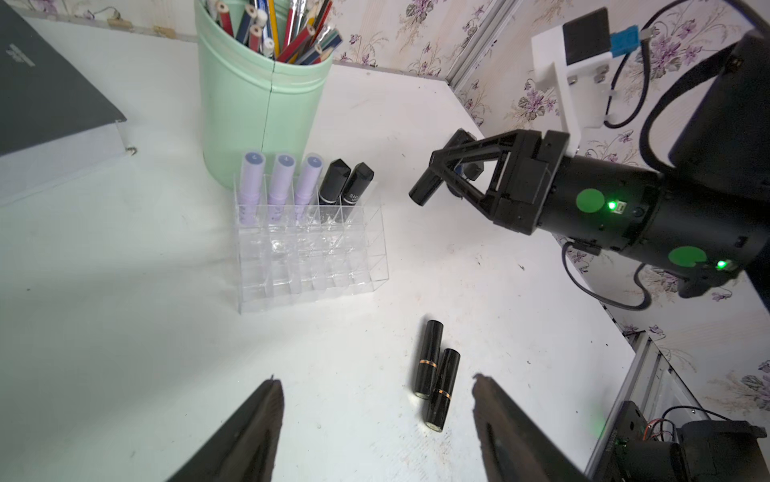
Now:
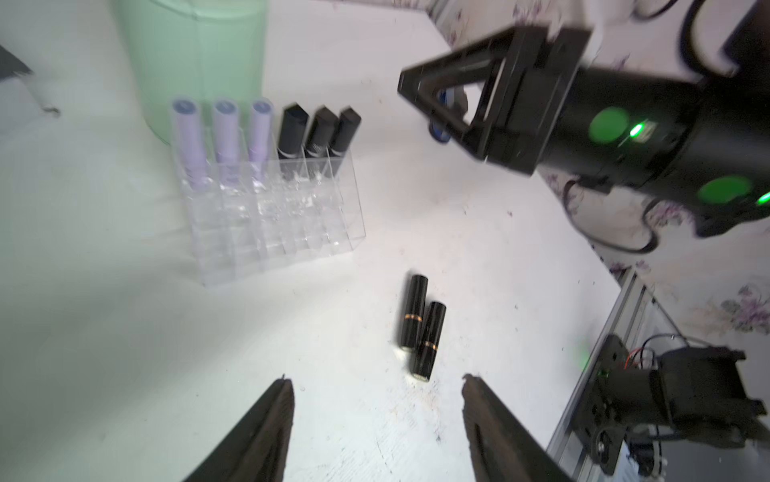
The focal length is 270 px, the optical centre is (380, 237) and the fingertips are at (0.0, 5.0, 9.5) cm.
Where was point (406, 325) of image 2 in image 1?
[420, 370]
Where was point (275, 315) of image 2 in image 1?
[298, 347]
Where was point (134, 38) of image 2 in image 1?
[215, 101]
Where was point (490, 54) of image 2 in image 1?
[499, 146]
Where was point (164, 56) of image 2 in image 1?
[239, 117]
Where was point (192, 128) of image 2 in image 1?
[255, 175]
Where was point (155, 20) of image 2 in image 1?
[238, 90]
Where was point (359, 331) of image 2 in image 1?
[375, 372]
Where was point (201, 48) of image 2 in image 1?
[270, 113]
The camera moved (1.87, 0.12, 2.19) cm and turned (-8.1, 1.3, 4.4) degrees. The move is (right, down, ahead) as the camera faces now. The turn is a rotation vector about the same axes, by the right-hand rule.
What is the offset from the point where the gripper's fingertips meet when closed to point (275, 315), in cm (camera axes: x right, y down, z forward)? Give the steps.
In image 1: (298, 347)
Lens distortion: small
Corrected for the turn = (298, 347) rotated by (8.1, -1.3, -4.4) degrees = (302, 311)
Disparity in x = 302 - 275 = 27 px
Pixels from centre = 302 - 380 = -78 px
Depth = (focal length × move right - pixels from centre × move ahead) / disparity = (270 × 1.87 - (-78) × 2.19) / 27 = (504.9 - (-170.82)) / 27 = 675.72 / 27 = 25.0 cm
Right of the camera ≈ -9.7 cm
Down from the camera ≈ 6.8 cm
From the fingertips = (right, down, depth) - fingertips = (-9.7, 6.8, 25.0) - (0.0, 5.0, 9.5) = (-9.7, 1.8, 15.5) cm
Is that point where the fingertips would close? no
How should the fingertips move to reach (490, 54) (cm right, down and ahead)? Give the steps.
In image 1: (499, 146)
Lens distortion: small, but non-square pixels can throw off triangulation
Depth by eye ≈ 14.9 cm
Right of the camera ≈ 6.1 cm
Down from the camera ≈ -9.5 cm
From the fingertips = (right, down, depth) - fingertips = (6.1, -9.5, 14.9) - (0.0, 5.0, 9.5) = (6.1, -14.5, 5.4) cm
Is that point where the fingertips would close? no
